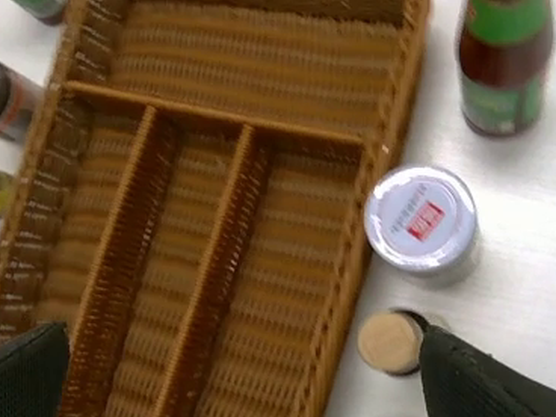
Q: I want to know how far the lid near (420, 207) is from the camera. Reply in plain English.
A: Maybe 13.0 inches.
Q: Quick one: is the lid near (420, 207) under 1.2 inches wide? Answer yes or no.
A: No
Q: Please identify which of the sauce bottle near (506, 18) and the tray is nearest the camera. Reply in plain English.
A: The sauce bottle is nearer.
